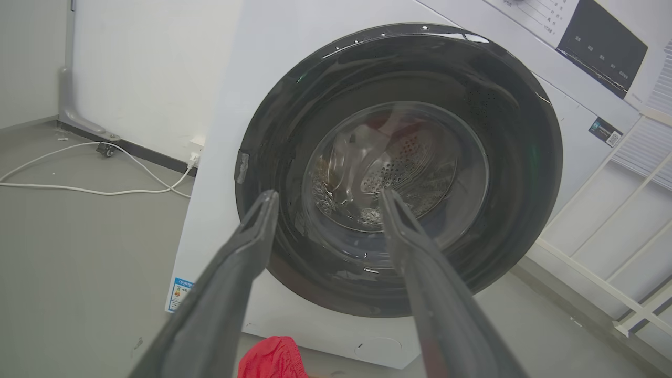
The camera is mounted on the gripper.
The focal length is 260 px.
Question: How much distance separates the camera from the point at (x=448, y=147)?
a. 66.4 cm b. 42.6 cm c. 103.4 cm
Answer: b

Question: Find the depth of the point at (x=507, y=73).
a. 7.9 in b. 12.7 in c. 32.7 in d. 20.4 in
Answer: b

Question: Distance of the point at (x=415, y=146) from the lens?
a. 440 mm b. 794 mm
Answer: a

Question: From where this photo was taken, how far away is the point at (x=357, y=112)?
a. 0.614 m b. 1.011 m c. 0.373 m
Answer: c

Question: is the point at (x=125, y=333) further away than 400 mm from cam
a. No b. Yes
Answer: b

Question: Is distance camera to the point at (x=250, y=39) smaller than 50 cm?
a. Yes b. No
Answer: a

